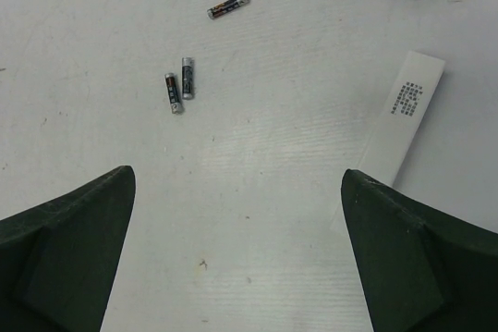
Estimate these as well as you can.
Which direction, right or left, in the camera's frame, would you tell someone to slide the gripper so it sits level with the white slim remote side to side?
Right
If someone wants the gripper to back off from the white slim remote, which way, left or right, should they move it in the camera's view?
Left
